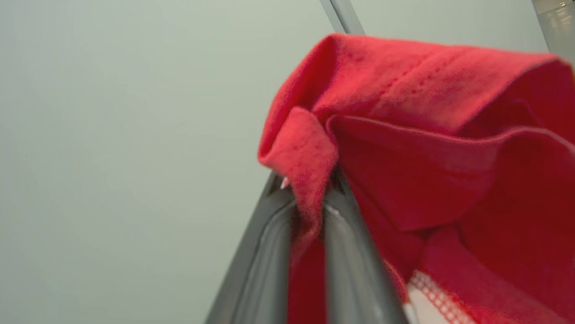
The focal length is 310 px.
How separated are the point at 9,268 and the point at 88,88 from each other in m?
0.25

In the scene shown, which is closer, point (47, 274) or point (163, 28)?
point (47, 274)

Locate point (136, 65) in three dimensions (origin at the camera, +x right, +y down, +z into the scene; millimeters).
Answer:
(-234, -149, 463)

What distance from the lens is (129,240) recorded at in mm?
464

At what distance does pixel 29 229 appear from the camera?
40.5 centimetres

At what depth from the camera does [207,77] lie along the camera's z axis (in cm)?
51.8

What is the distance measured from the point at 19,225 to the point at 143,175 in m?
0.16

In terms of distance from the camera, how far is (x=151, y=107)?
0.48 m

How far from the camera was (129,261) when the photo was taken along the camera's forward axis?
465 mm

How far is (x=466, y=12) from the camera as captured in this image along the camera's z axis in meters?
0.88

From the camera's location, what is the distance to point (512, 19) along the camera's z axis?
1.01 metres

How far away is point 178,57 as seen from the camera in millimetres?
494

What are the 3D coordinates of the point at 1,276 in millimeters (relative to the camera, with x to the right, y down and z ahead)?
(-361, 146, 391)

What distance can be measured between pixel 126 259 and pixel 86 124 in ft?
0.67

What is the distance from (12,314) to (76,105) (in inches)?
11.10

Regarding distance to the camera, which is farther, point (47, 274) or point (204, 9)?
point (204, 9)

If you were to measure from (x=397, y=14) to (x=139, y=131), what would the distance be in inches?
26.16

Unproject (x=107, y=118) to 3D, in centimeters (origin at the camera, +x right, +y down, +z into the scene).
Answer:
(-26.4, -6.4, 44.6)

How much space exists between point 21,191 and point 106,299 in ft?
0.62

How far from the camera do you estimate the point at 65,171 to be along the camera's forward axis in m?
0.42
